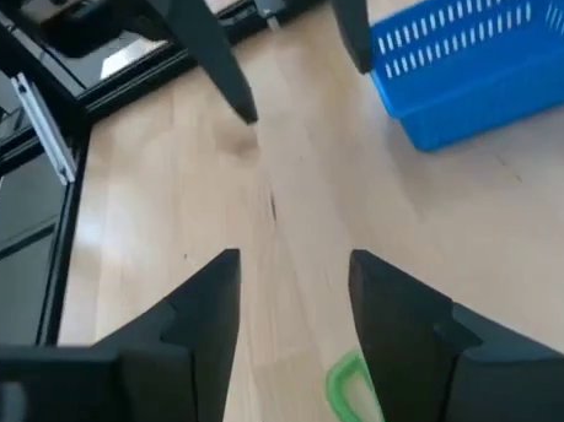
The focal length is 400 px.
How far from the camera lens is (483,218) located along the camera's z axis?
0.273 metres

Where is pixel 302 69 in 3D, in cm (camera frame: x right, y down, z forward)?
(2.3, -16.2, 45.9)

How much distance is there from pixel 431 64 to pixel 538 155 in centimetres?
13.4

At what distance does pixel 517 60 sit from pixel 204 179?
0.299 meters

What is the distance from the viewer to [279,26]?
1.760 ft

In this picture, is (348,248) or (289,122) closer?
(348,248)

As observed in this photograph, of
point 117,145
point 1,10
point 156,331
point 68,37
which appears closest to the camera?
point 156,331

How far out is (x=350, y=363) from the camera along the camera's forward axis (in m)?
0.245

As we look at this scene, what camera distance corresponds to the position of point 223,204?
0.381 meters

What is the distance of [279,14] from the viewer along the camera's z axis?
1.723 ft

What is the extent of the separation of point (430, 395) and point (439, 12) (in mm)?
355

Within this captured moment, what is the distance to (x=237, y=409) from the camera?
0.854 feet

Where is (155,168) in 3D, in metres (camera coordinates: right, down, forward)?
(-0.151, -0.050, 0.466)

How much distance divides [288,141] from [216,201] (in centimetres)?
9.2

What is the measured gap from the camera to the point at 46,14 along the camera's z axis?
15.0 cm

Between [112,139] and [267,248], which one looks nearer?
[267,248]

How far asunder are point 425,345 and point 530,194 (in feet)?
0.801

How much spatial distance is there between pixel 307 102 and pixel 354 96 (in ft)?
0.166

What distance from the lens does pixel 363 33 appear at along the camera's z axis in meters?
0.123

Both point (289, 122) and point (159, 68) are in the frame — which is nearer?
point (289, 122)

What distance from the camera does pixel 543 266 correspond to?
0.241 m

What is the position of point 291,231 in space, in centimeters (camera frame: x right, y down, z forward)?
(0.7, 1.7, 32.9)

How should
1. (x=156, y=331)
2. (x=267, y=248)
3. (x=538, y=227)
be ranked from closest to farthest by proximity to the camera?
(x=156, y=331) < (x=538, y=227) < (x=267, y=248)
